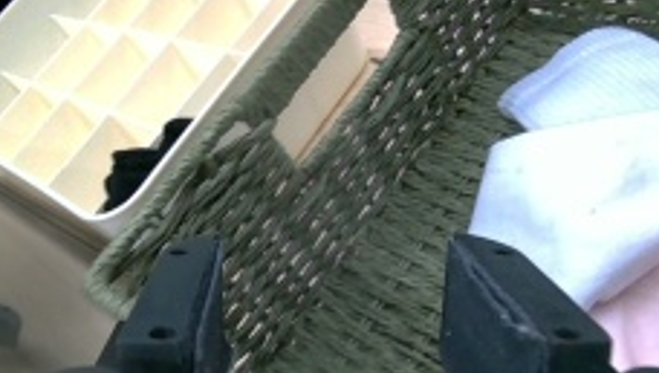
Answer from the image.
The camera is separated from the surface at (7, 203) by 45.8 centimeters.
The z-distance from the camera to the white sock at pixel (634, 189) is 23.5 centimeters.
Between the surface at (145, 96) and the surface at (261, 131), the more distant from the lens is the surface at (145, 96).
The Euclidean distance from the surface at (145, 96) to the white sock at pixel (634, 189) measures 28.9 centimeters.
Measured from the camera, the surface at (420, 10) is 28.2 centimeters away.
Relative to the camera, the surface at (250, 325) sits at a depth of 26.0 centimeters.
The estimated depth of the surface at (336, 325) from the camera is 28.2 centimeters.
